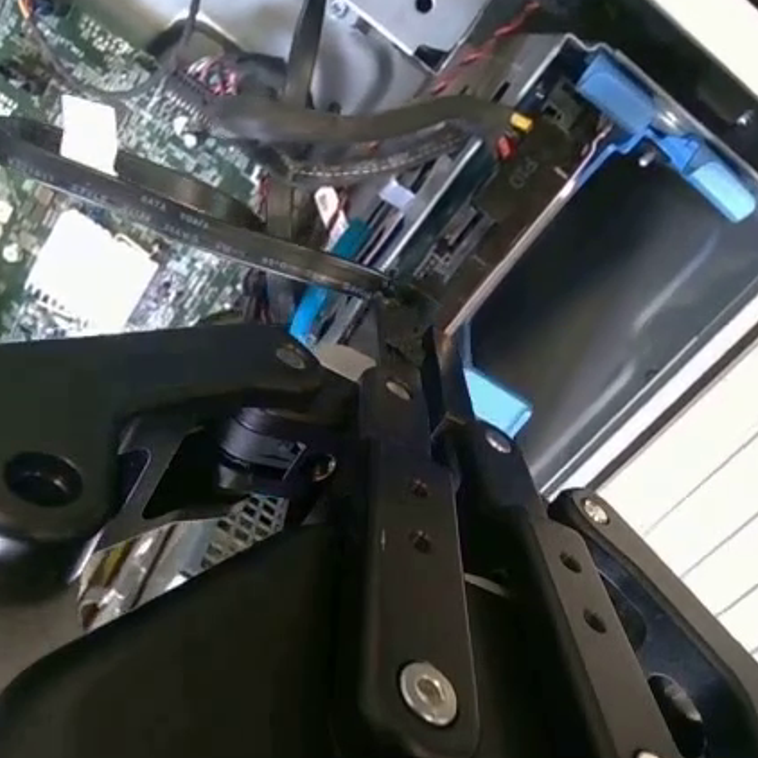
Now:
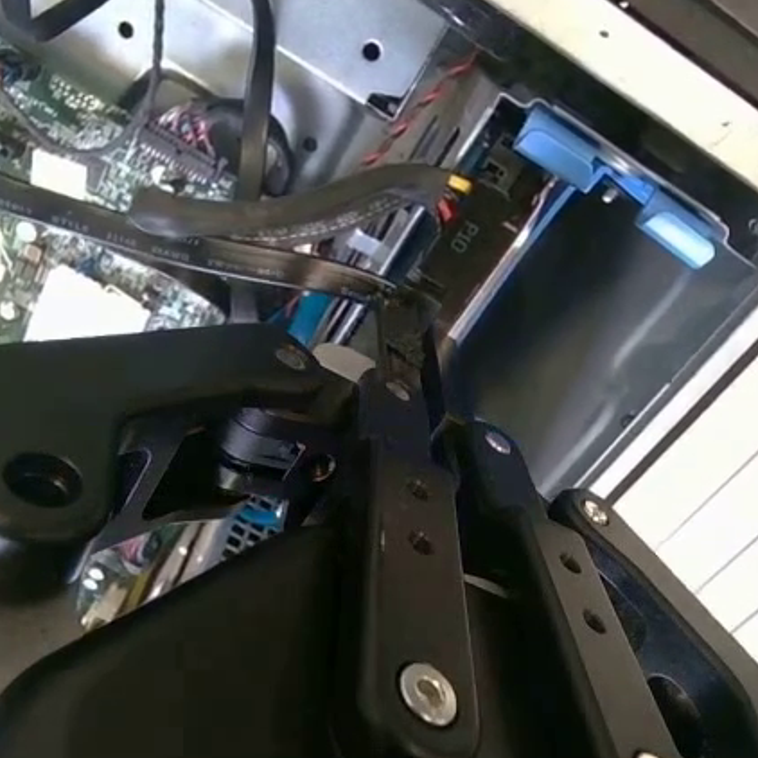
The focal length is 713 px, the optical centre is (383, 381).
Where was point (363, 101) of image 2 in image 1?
[410, 53]
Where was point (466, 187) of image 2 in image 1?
[527, 125]
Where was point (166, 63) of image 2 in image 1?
[199, 14]
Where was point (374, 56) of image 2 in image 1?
[426, 8]
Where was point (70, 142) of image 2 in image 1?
[94, 84]
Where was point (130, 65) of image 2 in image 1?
[160, 14]
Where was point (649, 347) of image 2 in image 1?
[671, 310]
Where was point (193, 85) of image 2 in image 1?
[222, 39]
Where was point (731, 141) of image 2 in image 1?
out of view
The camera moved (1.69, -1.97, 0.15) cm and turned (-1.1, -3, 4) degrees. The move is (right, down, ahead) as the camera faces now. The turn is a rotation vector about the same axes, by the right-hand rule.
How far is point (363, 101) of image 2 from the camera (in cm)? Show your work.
In image 1: (410, 53)
Lens distortion: small
Without the rotation = (410, 53) rotated by (1.1, 3, -4) degrees = (424, 33)
Disparity in y = 33 - 101 = -68 px
Pixels from centre = 33 - 381 = -348 px
Depth = (focal length * move down - pixels from centre * move ahead) / disparity = (713 * (-1.97) - (-348) * 0.15) / (-68) = (-1404.61 - (-52.2)) / (-68) = -1352.41 / (-68) = 19.9 cm
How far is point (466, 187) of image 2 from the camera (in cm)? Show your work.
In image 1: (527, 125)
Lens distortion: small
Without the rotation = (527, 125) rotated by (1.1, 3, -4) degrees = (548, 95)
Disparity in y = 95 - 187 = -92 px
Pixels from centre = 95 - 381 = -286 px
Depth = (focal length * move down - pixels from centre * move ahead) / disparity = (713 * (-1.97) - (-286) * 0.15) / (-92) = (-1404.61 - (-42.9)) / (-92) = -1361.71 / (-92) = 14.8 cm
